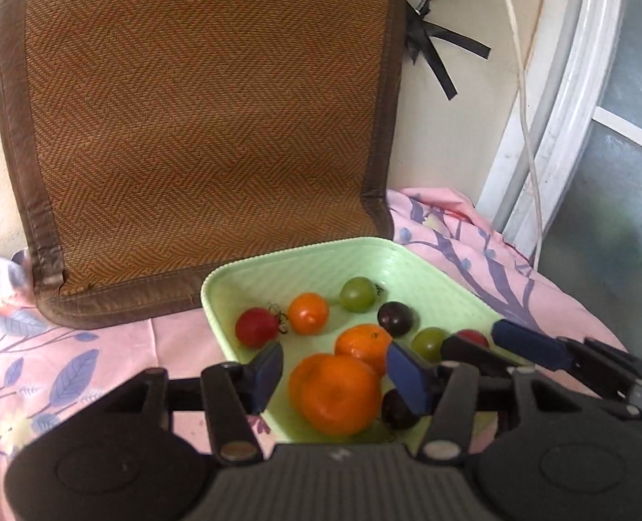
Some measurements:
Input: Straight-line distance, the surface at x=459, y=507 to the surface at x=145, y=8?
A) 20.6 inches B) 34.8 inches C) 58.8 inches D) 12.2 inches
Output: D
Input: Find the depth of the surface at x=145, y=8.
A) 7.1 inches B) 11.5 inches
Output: A
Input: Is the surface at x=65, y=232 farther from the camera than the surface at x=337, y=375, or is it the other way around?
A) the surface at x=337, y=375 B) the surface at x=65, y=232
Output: B
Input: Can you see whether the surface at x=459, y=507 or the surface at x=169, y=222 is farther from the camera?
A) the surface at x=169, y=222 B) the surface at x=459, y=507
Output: A
